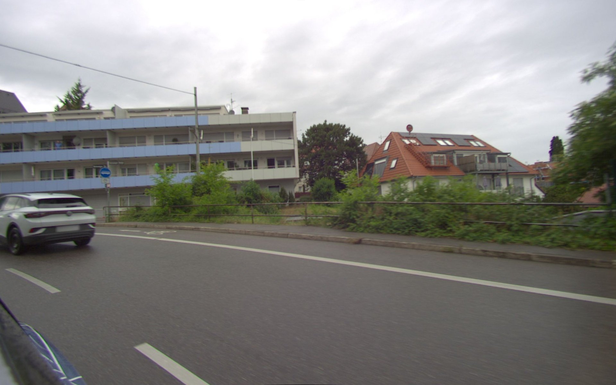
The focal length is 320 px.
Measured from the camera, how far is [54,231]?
25.6ft

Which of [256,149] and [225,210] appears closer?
[225,210]

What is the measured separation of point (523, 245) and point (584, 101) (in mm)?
3933

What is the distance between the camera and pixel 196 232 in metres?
12.3

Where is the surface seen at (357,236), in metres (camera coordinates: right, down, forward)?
(1.49, 1.21, 8.86)

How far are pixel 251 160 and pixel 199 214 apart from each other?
17827mm

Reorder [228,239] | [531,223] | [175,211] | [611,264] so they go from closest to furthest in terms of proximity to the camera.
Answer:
[611,264], [531,223], [228,239], [175,211]

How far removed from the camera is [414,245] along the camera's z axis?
7561 millimetres

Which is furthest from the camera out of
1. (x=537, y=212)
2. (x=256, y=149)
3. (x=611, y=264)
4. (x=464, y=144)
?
(x=464, y=144)

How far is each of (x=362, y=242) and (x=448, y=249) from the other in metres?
2.19

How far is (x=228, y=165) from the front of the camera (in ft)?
125

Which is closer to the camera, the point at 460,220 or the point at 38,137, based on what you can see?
the point at 460,220

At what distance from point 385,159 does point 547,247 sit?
1321 inches

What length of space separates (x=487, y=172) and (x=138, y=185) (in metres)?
36.5

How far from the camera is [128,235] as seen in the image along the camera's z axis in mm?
12272

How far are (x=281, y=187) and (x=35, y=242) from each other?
2354cm

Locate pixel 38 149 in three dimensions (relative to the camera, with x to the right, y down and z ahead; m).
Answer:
(-26.40, -4.11, 31.89)

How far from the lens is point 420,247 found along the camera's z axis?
7.44 metres

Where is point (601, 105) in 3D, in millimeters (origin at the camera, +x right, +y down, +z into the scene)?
(6260, -1763, 6732)

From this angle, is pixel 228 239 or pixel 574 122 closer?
pixel 574 122

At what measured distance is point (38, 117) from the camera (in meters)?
34.3

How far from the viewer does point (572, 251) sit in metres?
6.29

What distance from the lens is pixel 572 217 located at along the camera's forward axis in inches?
280
